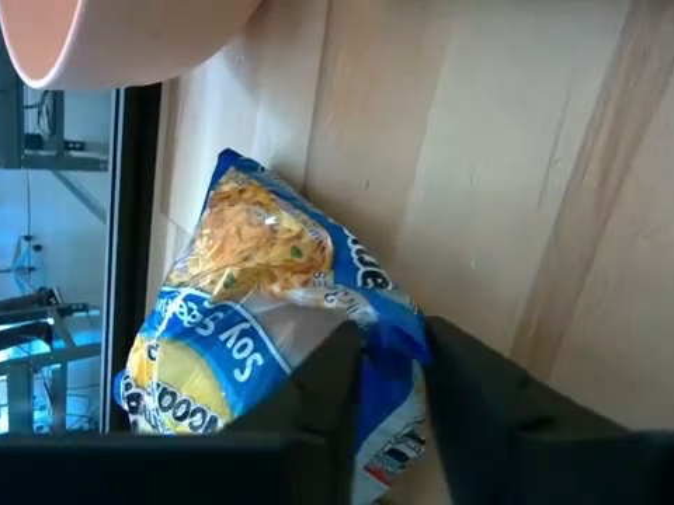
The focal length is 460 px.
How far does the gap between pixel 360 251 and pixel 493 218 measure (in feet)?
0.120

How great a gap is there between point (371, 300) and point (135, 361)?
9.9cm

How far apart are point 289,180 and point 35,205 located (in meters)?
4.411

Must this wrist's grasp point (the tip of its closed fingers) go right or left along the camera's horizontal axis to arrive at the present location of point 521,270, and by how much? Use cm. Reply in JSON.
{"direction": "right", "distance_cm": 3.4}

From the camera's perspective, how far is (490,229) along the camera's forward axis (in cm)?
12.1

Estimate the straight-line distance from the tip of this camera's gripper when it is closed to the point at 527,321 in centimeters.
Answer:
3.6

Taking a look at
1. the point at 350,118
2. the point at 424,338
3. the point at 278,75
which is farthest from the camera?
the point at 278,75

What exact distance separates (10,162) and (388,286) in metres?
2.868

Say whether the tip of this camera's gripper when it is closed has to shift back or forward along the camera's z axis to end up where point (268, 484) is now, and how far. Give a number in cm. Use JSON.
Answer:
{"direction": "back", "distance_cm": 7.3}

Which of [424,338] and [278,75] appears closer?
[424,338]

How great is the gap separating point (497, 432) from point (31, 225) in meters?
4.709

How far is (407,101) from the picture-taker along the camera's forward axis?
0.137 meters

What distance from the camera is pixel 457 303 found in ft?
0.425

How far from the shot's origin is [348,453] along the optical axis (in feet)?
0.244

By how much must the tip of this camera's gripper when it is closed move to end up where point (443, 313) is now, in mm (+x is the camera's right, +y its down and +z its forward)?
(18, -2, 25)

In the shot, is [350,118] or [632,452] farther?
[350,118]

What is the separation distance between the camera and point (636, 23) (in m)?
0.093

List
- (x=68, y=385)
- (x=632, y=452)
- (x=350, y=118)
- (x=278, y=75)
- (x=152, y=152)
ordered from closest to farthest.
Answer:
(x=632, y=452) → (x=350, y=118) → (x=278, y=75) → (x=152, y=152) → (x=68, y=385)

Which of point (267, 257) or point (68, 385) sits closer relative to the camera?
point (267, 257)

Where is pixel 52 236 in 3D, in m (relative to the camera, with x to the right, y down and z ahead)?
(-2.211, -0.125, 3.584)

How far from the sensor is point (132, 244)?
11.02 inches

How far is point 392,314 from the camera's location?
0.101 metres

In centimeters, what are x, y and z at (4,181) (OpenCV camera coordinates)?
(-272.1, -58.1, 378.2)

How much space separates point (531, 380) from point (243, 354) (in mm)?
76

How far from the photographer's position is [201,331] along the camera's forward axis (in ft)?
0.433

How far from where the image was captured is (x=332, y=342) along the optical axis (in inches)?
3.55

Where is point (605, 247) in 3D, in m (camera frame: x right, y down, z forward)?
(0.061, -0.001, 0.100)
